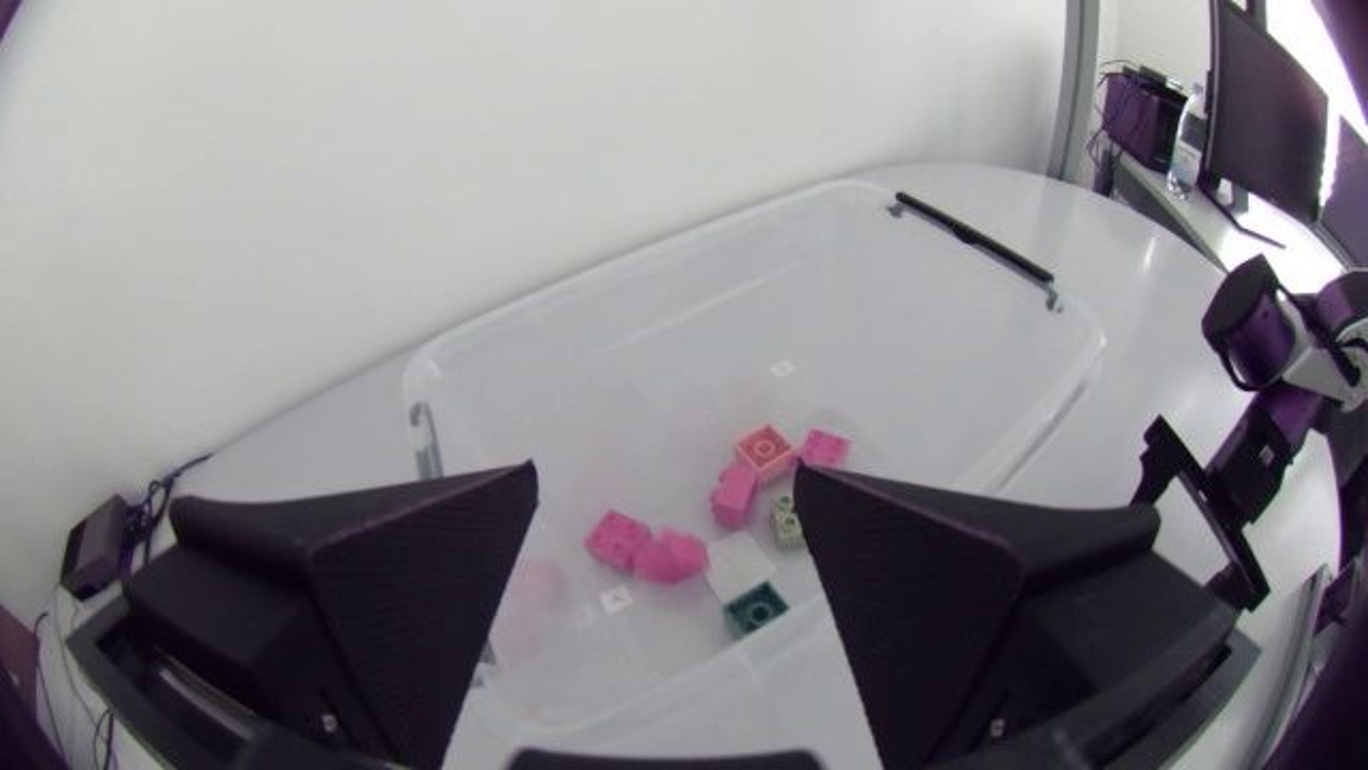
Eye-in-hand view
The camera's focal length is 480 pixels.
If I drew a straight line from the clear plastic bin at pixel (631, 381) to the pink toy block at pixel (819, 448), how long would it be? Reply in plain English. Looks like 5.6 inches.
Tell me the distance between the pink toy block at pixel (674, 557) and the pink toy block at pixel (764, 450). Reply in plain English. The distance is about 4.0 inches.
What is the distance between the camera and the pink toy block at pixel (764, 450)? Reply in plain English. Around 12.9 inches.
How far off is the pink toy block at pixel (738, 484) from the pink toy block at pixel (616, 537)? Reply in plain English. Just about 3.3 inches.
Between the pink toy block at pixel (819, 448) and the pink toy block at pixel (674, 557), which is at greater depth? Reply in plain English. The pink toy block at pixel (819, 448) is farther.
